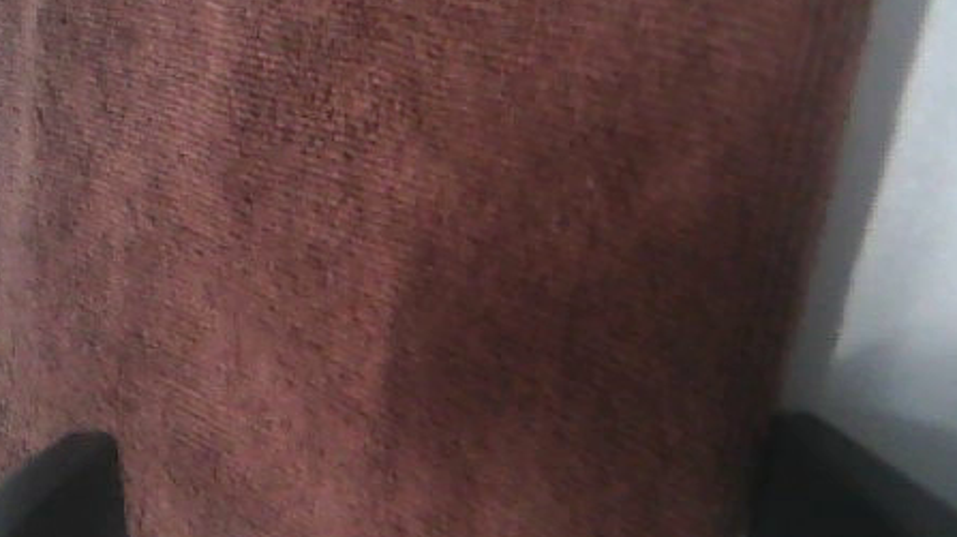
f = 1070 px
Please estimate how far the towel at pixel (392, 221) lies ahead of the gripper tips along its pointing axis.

around 26 mm

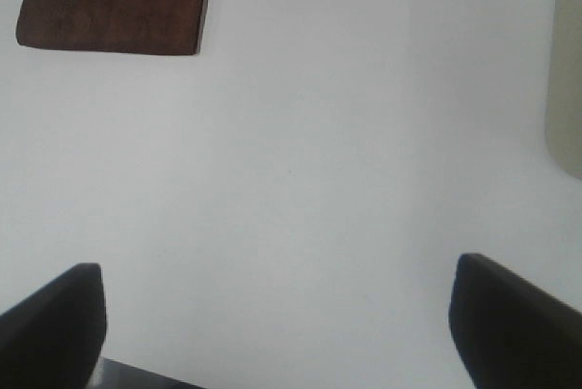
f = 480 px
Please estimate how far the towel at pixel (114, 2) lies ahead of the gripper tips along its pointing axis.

around 325 mm

